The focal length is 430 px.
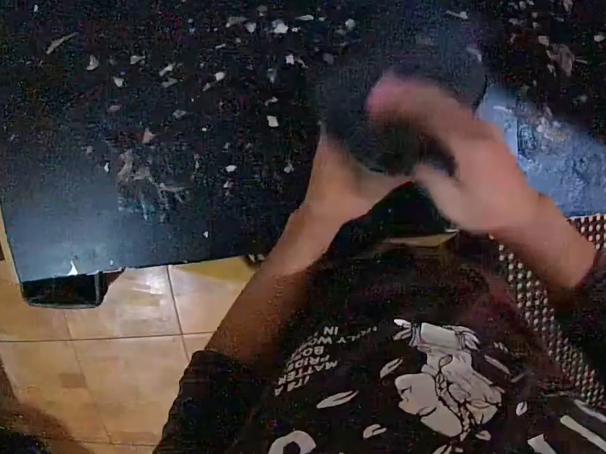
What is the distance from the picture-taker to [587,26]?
429 mm

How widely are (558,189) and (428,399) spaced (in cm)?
39.4

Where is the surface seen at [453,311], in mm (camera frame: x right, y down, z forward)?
(127, 72, 340)

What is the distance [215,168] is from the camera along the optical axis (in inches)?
19.09

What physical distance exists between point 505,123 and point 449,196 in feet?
0.797

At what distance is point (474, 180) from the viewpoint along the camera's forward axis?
0.287m

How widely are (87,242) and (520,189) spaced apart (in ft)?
1.673

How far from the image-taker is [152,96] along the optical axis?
0.467 m

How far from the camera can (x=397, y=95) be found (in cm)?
30.5

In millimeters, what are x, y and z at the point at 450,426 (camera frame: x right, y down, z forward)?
(78, 111, 206)

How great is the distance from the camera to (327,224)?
43.9 centimetres

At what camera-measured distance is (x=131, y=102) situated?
469 mm

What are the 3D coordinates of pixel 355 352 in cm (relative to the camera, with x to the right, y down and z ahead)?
(3.5, 8.7, 28.3)

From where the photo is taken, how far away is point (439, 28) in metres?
0.440

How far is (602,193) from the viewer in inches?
19.01
